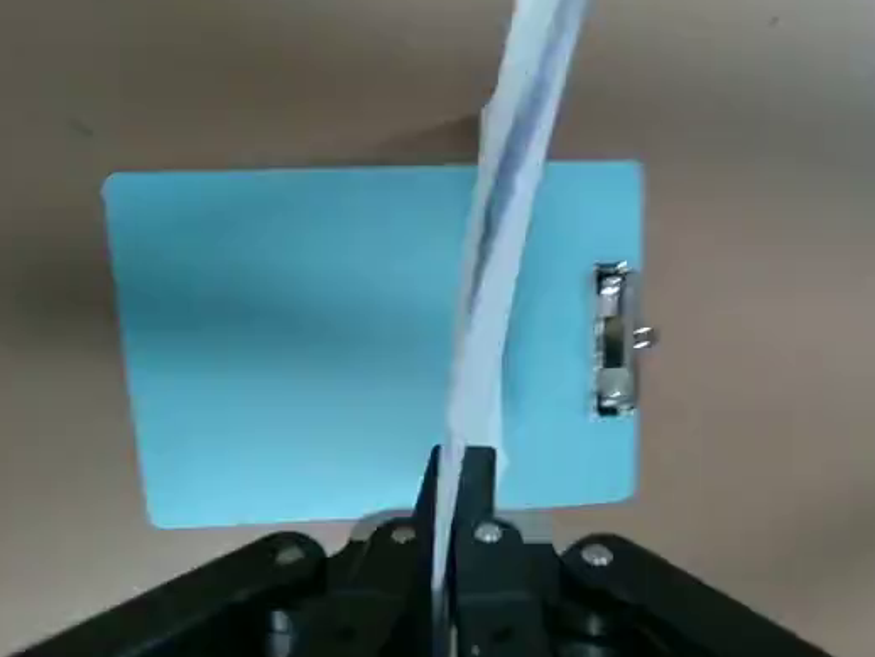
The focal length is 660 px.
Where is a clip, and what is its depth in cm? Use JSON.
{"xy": [612, 338], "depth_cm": 40.8}
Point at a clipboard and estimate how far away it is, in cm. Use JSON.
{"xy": [298, 326], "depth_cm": 38.9}
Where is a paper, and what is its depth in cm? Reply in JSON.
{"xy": [516, 191], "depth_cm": 11.1}
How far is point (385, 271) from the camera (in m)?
0.387
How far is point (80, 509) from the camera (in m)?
0.400
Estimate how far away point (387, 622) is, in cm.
8.8
